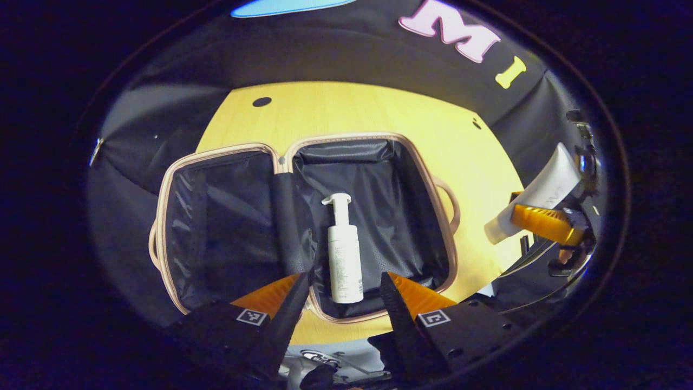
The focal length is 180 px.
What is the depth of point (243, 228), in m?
0.217
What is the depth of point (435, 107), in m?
0.519
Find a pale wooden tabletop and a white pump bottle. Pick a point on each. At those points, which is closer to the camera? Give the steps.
Pale wooden tabletop: pixel (346, 111), depth ~ 41.6 cm
White pump bottle: pixel (345, 254), depth ~ 23.6 cm
Depths: 23.6 < 41.6
Answer: white pump bottle
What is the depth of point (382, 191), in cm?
32.1
